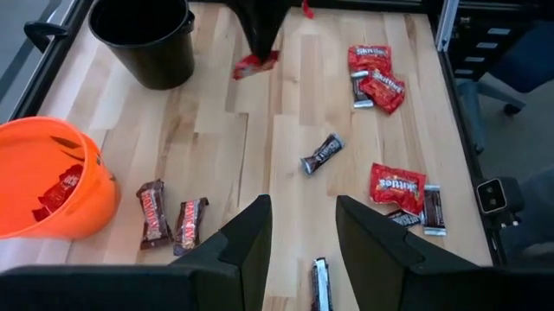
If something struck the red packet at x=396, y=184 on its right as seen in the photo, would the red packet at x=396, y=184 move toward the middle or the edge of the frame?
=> The middle.
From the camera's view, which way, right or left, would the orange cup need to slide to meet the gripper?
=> Right.
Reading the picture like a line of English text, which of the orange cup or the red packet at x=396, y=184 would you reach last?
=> The red packet.
